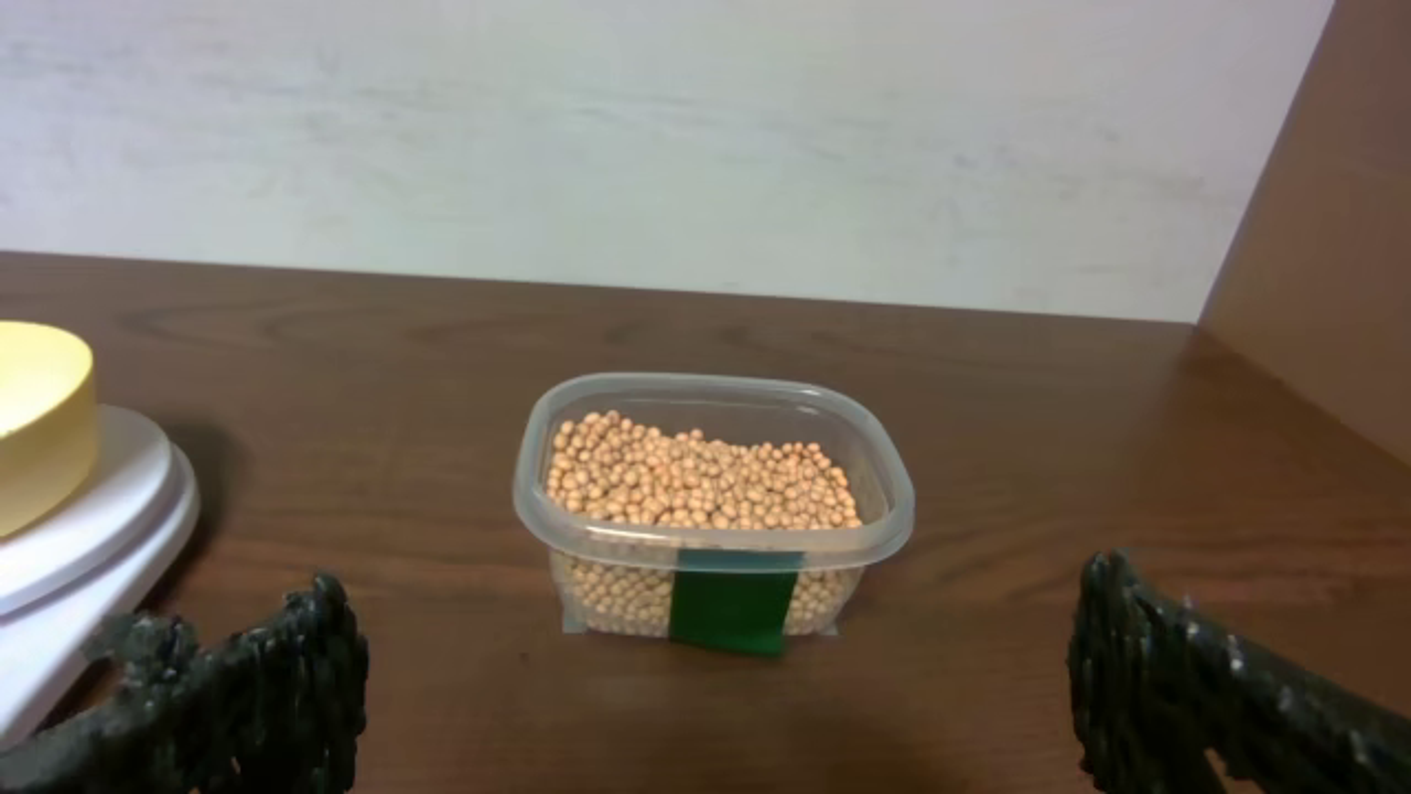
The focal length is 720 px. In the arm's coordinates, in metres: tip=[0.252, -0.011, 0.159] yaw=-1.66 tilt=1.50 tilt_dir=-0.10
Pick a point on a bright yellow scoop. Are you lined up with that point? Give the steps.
Bright yellow scoop: pixel (47, 356)
Spot straight below the gripper: below the picture
Offset right in the picture ≈ -0.266 m
Offset up in the picture ≈ 0.198 m
Picture right, in the arm's axes = (cos(yaw), sin(yaw)) = (cos(-1.66), sin(-1.66)) = (-0.089, -0.996)
Picture up, in the arm's axes = (-sin(yaw), cos(yaw)) = (0.996, -0.089)
Move = offset right × picture right + offset up × picture up = -0.266 × (-0.089, -0.996) + 0.198 × (0.996, -0.089) = (0.221, 0.247) m
Goal = tip + move = (0.252, -0.011) + (0.221, 0.247) = (0.473, 0.236) m
Distance to move = √(0.221² + 0.247²) = 0.331 m
Lined up (within 0.02 m)? 0.331 ≥ 0.02, so no
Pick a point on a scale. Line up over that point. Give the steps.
Scale: pixel (84, 559)
Spot straight below the gripper: below the picture
Offset right in the picture ≈ -0.221 m
Offset up in the picture ≈ 0.137 m
Picture right, in the arm's axes = (cos(yaw), sin(yaw)) = (cos(-1.66), sin(-1.66)) = (-0.089, -0.996)
Picture up, in the arm's axes = (-sin(yaw), cos(yaw)) = (0.996, -0.089)
Move = offset right × picture right + offset up × picture up = -0.221 × (-0.089, -0.996) + 0.137 × (0.996, -0.089) = (0.156, 0.208) m
Goal = tip + move = (0.252, -0.011) + (0.156, 0.208) = (0.408, 0.197) m
Distance to move = √(0.156² + 0.208²) = 0.260 m
Lined up to begin with (within 0.02 m)? 0.260 ≥ 0.02, so no
